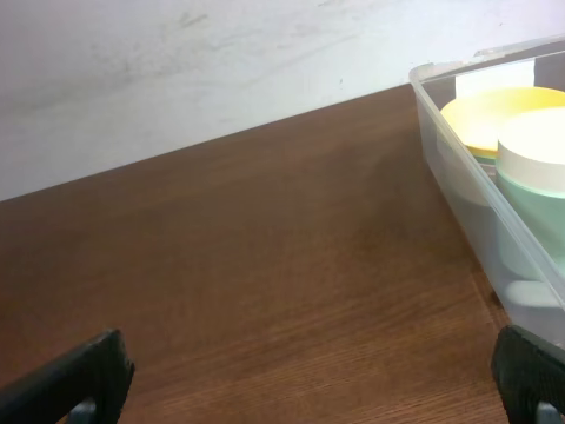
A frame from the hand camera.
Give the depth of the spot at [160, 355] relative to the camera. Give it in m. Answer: approx. 0.314 meters
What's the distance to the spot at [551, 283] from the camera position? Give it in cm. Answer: approx. 16.0 centimeters
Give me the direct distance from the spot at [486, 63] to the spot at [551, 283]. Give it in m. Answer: approx. 0.289 meters
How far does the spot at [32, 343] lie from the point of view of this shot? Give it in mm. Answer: approx. 368 millimeters
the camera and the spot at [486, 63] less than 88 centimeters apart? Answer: yes
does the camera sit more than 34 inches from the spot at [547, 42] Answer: no
